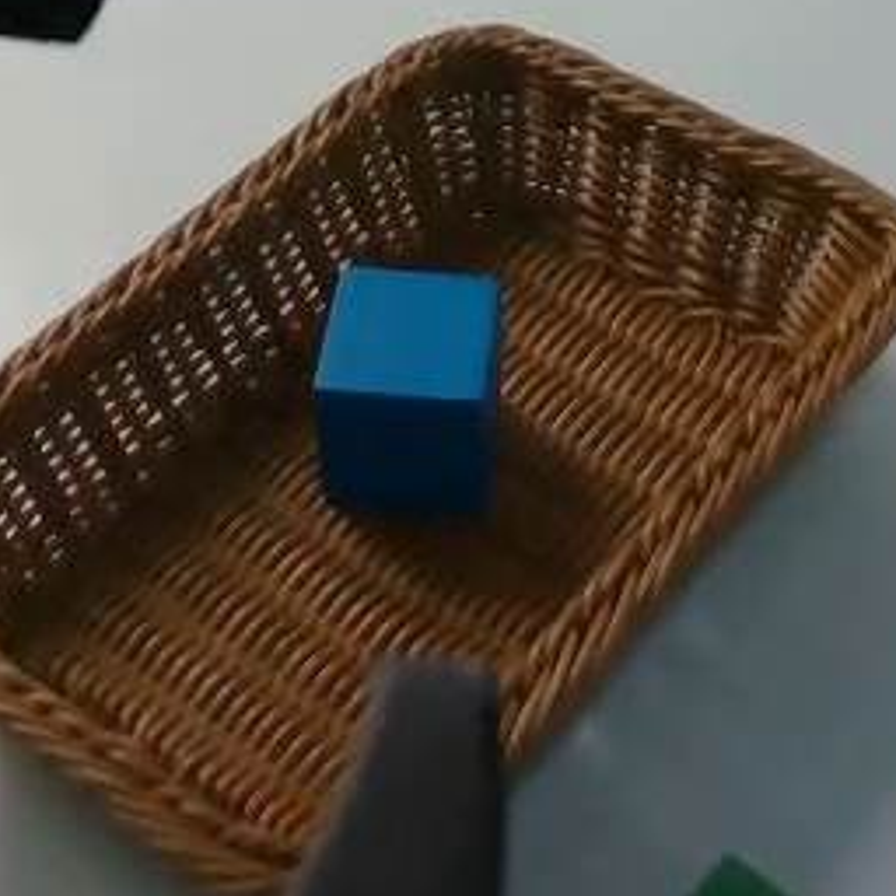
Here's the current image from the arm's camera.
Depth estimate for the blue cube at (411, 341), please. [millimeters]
617 millimeters
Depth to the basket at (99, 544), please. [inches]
25.1 inches
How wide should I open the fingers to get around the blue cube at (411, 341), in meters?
0.051 meters
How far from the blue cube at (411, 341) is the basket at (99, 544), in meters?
0.114 meters
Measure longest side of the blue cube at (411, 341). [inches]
2.8 inches
